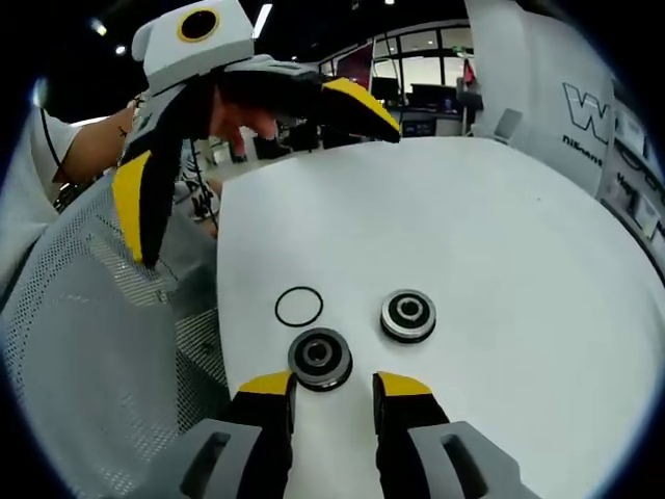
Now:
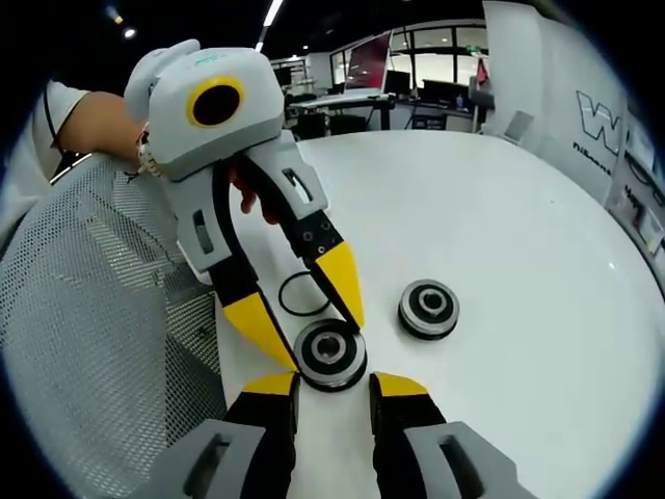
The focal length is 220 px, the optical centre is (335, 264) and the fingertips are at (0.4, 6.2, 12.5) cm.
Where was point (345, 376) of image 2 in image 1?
[334, 377]
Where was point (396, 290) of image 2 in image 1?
[379, 299]
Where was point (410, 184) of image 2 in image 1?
[396, 195]
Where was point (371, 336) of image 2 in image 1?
[356, 341]
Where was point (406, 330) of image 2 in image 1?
[388, 335]
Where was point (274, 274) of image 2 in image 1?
[271, 290]
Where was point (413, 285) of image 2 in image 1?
[391, 295]
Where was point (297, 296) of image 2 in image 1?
[291, 309]
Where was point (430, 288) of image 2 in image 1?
[408, 297]
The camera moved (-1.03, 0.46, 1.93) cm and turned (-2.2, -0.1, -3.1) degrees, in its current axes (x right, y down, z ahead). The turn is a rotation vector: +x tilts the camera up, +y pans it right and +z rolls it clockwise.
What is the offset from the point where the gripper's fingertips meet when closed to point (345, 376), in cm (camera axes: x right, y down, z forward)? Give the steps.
Same point in image 1: (334, 377)
Lens distortion: too large to triangulate
Estimated depth: about 10.7 cm
Right of the camera: about 0.5 cm
Down from the camera: about 6.0 cm
From the fingertips = (right, down, depth) - fingertips = (0.5, 6.0, 10.7) - (0.4, 6.2, 12.5) = (0.1, -0.2, -1.8) cm
If I closed now, would that point be between the fingertips? yes
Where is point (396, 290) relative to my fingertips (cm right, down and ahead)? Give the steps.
Same point in image 1: (379, 299)
Lens distortion: small
Without the rotation = (379, 299) rotated by (2.2, 0.1, 3.1) degrees = (377, 293)
Disparity in x = 377 - 396 = -19 px
Pixels from centre = 377 - 335 = 42 px
Depth = (focal length * move right - pixels from centre * move ahead) / disparity = (220 * (-1.03) - 42 * 1.93) / (-19) = (-226.6 - 81.06) / (-19) = -307.66 / (-19) = 16.2 cm
Right of the camera: about 4.7 cm
Down from the camera: about 1.9 cm
From the fingertips = (right, down, depth) - fingertips = (4.7, 1.9, 16.2) - (0.4, 6.2, 12.5) = (4.3, -4.3, 3.7) cm
If I closed now, would that point be between the fingertips? no
